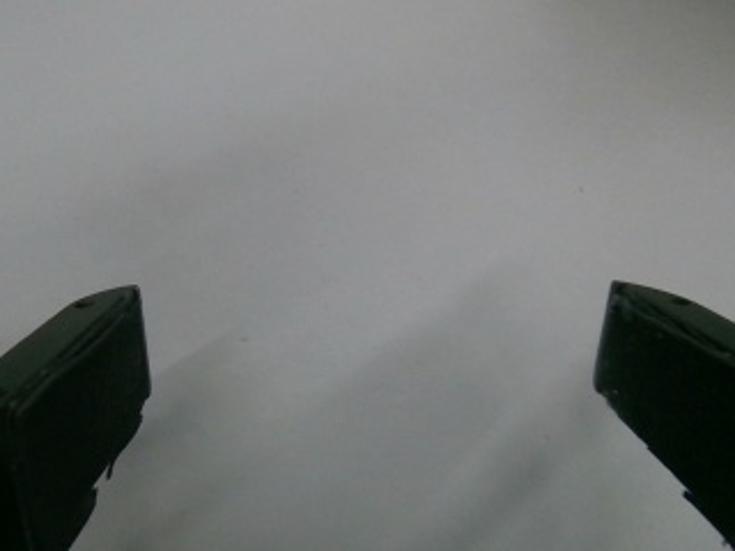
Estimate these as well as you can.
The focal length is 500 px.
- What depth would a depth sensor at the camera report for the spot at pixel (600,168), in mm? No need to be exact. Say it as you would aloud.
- One hundred sixty millimetres.
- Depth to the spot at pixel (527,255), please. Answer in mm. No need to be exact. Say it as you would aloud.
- One hundred forty-one millimetres.
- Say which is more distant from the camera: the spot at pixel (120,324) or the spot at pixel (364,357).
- The spot at pixel (364,357).
